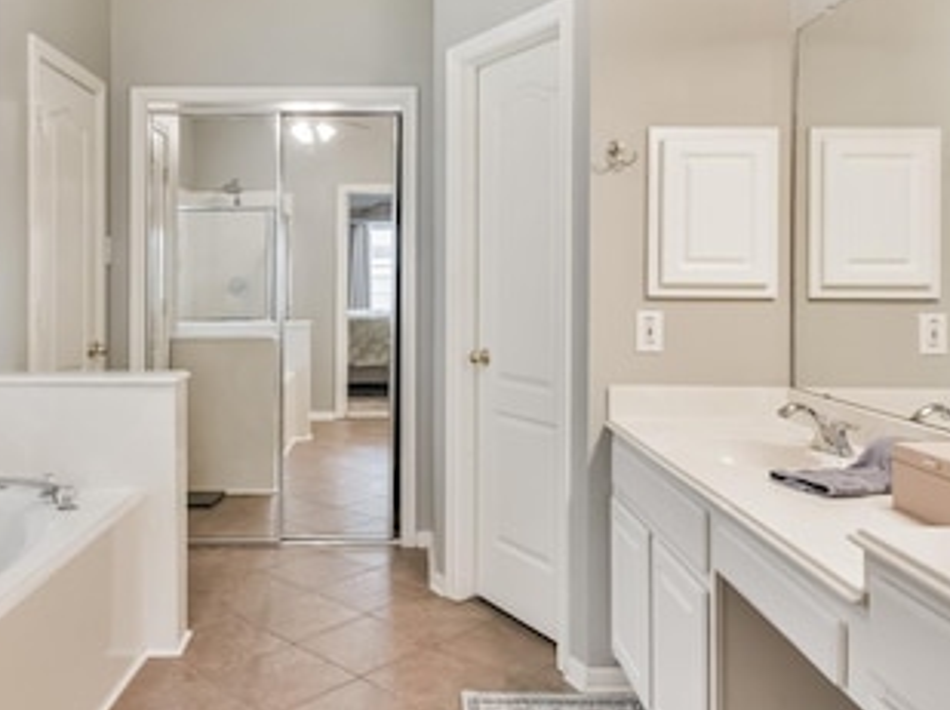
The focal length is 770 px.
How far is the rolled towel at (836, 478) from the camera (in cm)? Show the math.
Opposite edges: (771, 479), (894, 441)
True size ≈ 26.1 cm
Size in the image = √((894 - 771)² + (479 - 441)²) = 129 px
Distance from the camera = focal length × true size / size in the image = 770 × 26.1 / 129 = 155.8 cm
